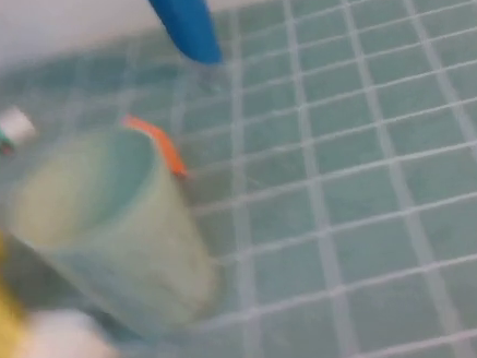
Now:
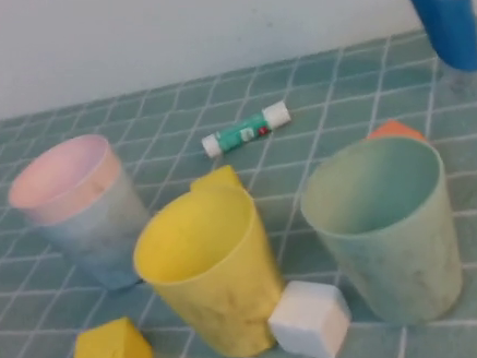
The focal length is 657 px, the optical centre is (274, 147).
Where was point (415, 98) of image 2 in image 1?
[163, 97]
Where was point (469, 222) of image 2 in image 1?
[217, 215]
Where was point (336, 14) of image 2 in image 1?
[78, 16]
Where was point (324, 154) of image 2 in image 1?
hidden
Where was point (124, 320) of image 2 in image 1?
out of view
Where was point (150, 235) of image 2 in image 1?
out of view
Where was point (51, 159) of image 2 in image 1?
out of view
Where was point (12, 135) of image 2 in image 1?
out of view
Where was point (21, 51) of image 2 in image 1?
out of view
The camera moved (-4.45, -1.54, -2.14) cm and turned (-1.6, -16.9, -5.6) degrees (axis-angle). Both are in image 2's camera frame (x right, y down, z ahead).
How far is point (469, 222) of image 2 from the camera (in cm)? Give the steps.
Same point in image 1: (217, 215)
Lens distortion: small
With the camera's turn undone = (217, 215) rotated by (1.6, 16.9, 5.6) degrees = (407, 201)
Shift in x = 407 - 469 = -62 px
Pixels from centre = 407 - 274 = 133 px
Depth = (focal length · move right - pixels from centre · move ahead) / shift = (657 · (-4.45) - 133 · (-2.14)) / (-62) = (-2923.65 - (-284.62)) / (-62) = -2639.03 / (-62) = 42.6 cm
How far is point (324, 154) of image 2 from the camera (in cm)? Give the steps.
Same point in image 1: hidden, so can't triangulate
Depth by eye ≈ 53.8 cm
